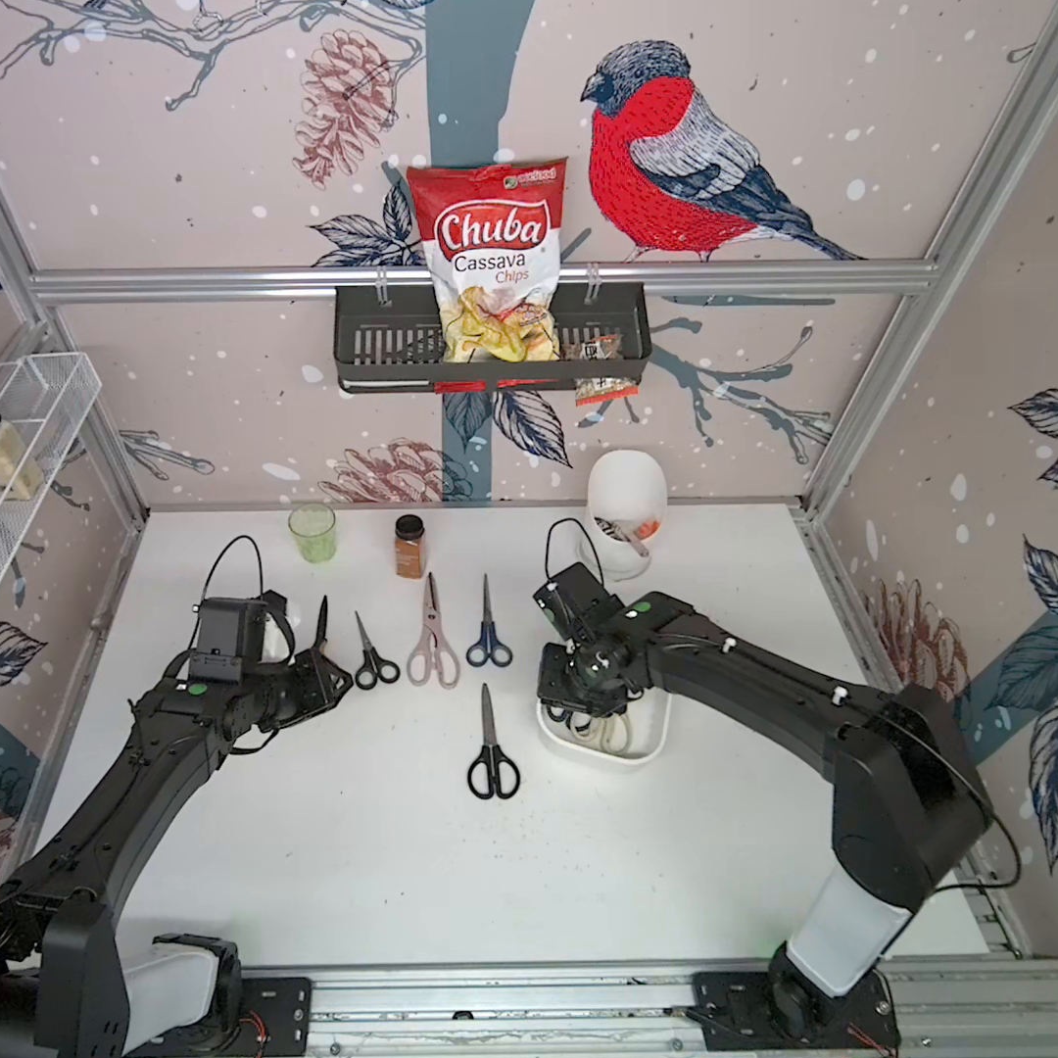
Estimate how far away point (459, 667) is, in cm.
102.5
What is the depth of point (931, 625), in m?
0.993
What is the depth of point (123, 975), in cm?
44.3
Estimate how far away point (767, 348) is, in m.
1.082
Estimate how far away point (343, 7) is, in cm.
75.2
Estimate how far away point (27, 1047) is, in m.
0.408
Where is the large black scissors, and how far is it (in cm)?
(493, 774), 91.5 cm
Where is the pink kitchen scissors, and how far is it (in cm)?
(435, 655), 103.8 cm
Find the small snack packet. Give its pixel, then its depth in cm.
(589, 389), 91.4 cm
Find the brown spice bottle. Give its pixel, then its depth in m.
(409, 560), 1.100 m
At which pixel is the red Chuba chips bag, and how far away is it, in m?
(493, 231), 0.821 m
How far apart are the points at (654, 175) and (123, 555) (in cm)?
100.0
